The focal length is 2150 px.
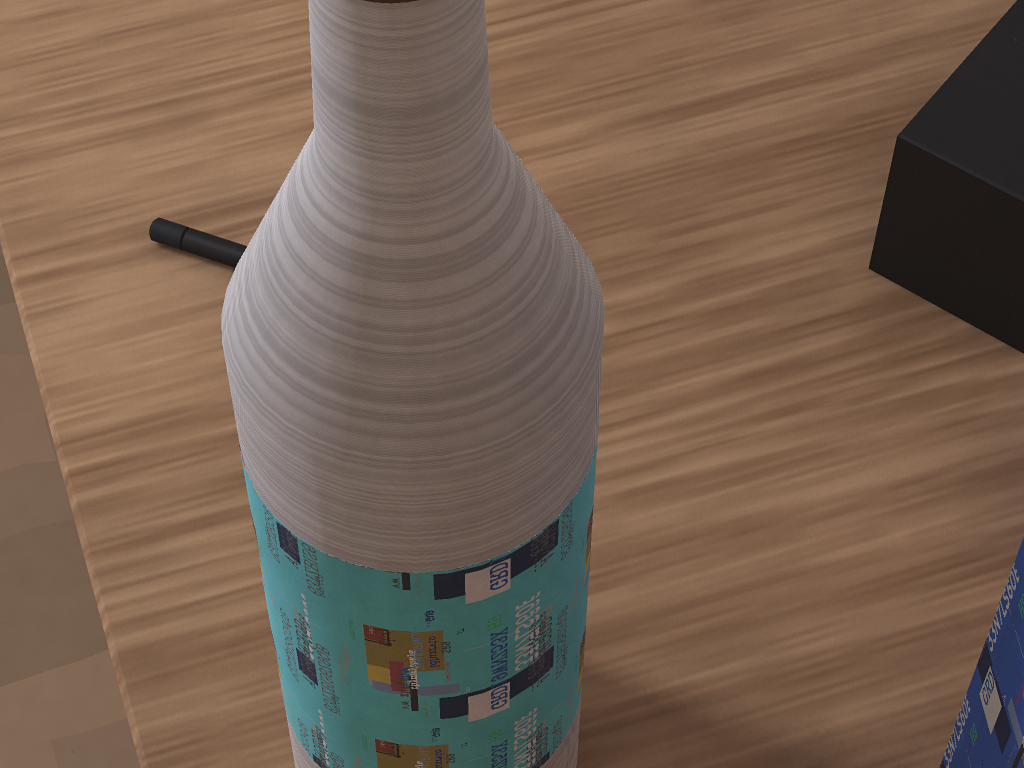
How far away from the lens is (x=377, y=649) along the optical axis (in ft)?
1.510

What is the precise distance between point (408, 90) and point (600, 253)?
0.326 meters

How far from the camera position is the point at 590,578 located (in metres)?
0.607

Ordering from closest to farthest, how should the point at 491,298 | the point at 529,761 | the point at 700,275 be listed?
the point at 491,298, the point at 529,761, the point at 700,275

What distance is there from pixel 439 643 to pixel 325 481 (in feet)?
0.198

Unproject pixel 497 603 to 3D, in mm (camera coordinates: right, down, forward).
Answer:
(-3, 46, 450)

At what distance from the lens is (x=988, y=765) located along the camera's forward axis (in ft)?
1.466

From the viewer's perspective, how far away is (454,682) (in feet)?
1.545

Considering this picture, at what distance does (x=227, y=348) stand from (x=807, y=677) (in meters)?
0.234

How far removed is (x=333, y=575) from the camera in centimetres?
44.1

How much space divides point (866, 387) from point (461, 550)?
25.0cm

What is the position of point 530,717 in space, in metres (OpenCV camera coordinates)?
(0.004, 0.078, 0.502)

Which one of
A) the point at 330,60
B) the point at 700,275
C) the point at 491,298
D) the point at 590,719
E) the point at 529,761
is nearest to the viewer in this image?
the point at 330,60

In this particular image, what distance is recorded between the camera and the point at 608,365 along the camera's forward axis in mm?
651

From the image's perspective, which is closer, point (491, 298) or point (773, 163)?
point (491, 298)

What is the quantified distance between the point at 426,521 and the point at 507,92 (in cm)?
32.6

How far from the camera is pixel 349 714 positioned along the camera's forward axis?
1.609ft

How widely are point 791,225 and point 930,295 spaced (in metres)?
0.051

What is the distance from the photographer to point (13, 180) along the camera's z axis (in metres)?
0.695

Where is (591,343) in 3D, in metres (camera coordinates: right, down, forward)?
(0.015, -0.008, 0.418)

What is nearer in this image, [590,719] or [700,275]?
[590,719]

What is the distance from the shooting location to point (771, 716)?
581 millimetres

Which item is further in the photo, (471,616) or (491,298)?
(471,616)
